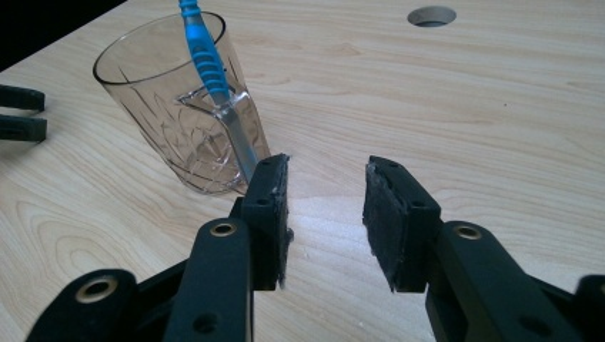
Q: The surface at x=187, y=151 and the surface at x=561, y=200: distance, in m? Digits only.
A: 0.221
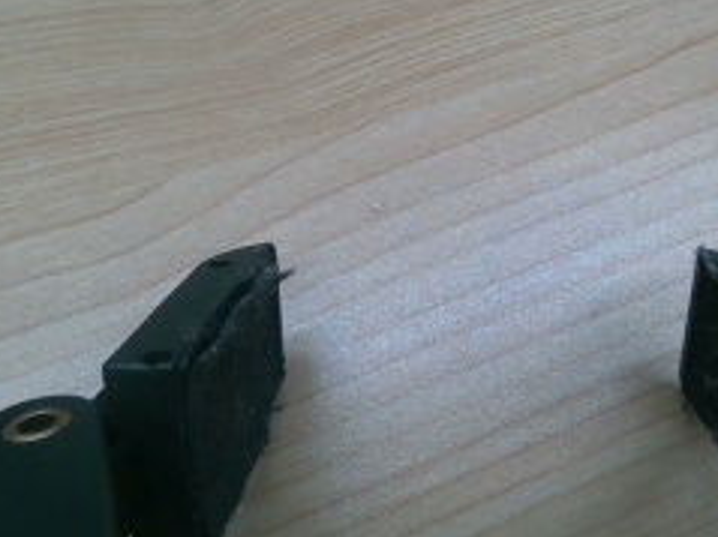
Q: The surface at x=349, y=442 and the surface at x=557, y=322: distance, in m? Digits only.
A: 0.043
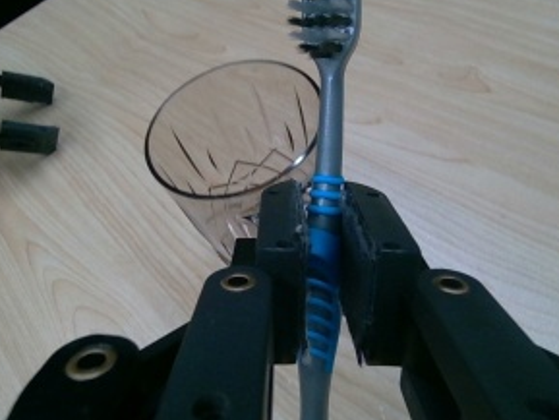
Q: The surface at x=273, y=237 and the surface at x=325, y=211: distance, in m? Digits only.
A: 0.019
